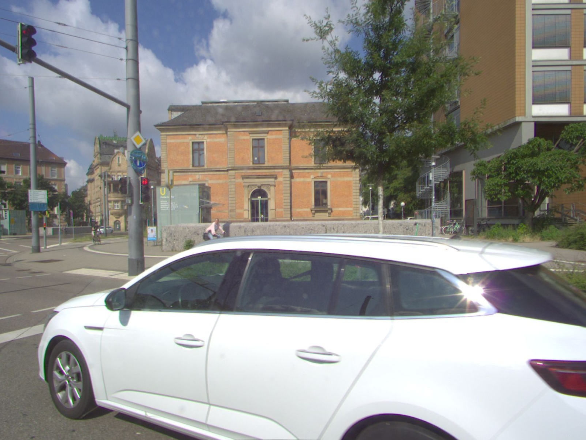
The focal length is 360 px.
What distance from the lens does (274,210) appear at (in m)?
35.4

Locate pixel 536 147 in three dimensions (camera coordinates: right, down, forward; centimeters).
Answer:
(1473, -421, 2269)

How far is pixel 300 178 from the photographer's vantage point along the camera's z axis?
36382 millimetres

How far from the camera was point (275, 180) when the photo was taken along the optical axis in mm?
35518

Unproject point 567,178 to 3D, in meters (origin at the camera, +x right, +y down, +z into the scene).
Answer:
(14.76, -2.17, 20.20)

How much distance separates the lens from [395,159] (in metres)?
7.62

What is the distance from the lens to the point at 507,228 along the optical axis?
24091mm

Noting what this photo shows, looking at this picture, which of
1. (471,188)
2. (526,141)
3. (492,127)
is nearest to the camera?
(492,127)

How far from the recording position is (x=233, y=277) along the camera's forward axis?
3.92m

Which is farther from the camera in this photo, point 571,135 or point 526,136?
point 526,136

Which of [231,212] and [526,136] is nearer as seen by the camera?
[526,136]

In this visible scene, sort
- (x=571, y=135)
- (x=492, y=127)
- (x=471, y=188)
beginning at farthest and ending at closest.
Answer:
(x=471, y=188), (x=571, y=135), (x=492, y=127)

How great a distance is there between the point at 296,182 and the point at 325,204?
21.6 ft

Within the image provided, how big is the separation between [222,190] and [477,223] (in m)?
22.7

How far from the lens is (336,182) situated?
120 ft

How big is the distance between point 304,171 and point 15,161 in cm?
7279

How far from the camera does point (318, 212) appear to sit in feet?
120

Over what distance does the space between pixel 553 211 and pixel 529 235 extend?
9.44ft

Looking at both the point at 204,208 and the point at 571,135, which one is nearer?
the point at 571,135

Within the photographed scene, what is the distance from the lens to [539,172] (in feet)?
69.2

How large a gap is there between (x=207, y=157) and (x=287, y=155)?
8166mm

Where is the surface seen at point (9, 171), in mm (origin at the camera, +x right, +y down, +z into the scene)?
(-60796, -10114, 74298)

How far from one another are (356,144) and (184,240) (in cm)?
1403
